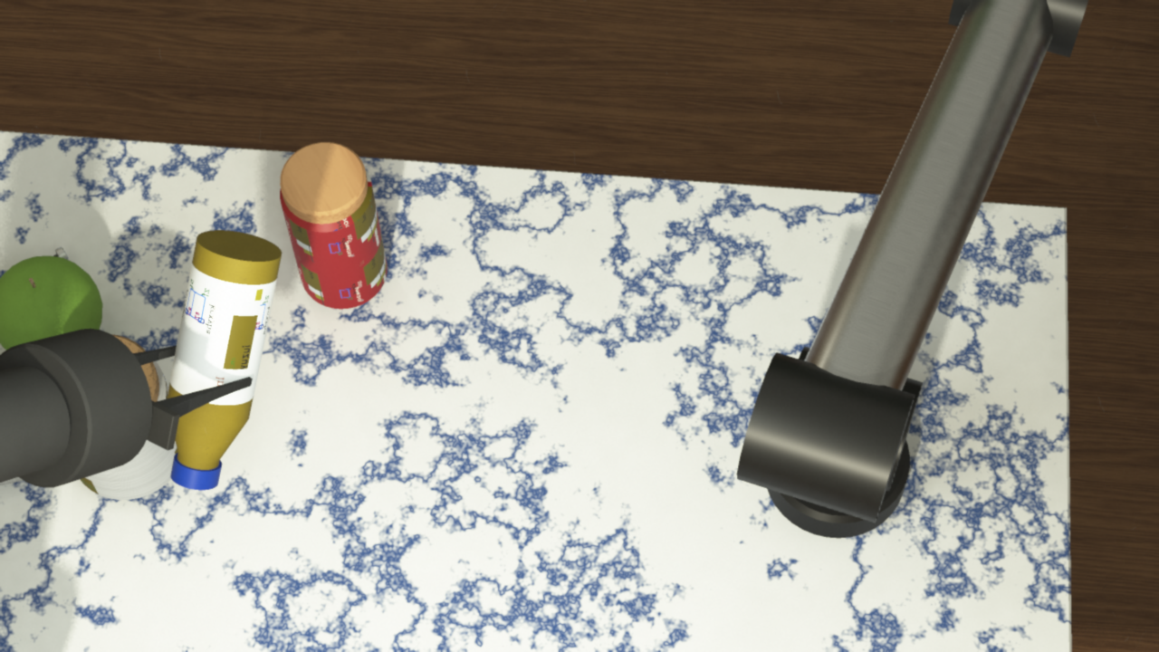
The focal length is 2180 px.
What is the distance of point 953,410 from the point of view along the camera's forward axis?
1566 millimetres

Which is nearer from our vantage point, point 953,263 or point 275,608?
point 953,263

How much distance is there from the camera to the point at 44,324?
5.037ft

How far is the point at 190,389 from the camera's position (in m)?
1.31

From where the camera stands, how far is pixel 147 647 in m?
1.49

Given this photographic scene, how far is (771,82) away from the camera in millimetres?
2454

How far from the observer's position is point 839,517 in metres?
1.49

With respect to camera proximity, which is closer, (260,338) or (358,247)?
(260,338)

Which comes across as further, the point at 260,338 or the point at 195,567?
the point at 195,567

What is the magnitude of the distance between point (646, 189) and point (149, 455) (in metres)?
0.43

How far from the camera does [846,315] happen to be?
1.26 meters

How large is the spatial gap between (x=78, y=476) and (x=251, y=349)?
0.499 ft

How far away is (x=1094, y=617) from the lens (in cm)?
215.8

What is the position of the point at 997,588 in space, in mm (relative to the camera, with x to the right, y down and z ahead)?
(288, 181, 1503)

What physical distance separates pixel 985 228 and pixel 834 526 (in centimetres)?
28.2

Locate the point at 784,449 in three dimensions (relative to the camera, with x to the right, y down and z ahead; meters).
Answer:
(0.114, 0.069, 1.214)

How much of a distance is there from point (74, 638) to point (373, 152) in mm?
1016
